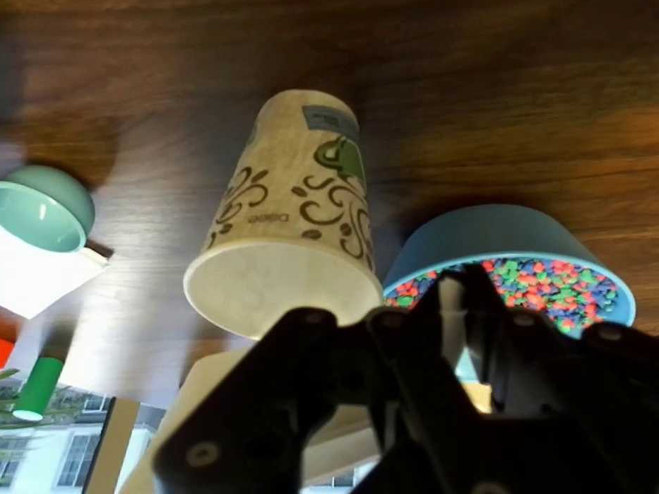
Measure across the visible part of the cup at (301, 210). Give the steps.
Physical span ≈ 7.1 cm
Opposite edges: (212, 223), (366, 202)
Apparent span = √((366 - 212)² + (223 - 202)²) = 155 px
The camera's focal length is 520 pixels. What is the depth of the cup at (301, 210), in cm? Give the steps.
Distance = focal length × physical span / apparent span = 520 × 7.1 / 155 = 23.8 cm
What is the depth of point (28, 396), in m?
0.544
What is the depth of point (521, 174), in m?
0.323
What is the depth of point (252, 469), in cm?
8.5
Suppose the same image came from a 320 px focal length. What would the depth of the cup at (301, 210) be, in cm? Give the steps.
Distance = focal length × physical span / apparent span = 320 × 7.1 / 155 = 14.7 cm
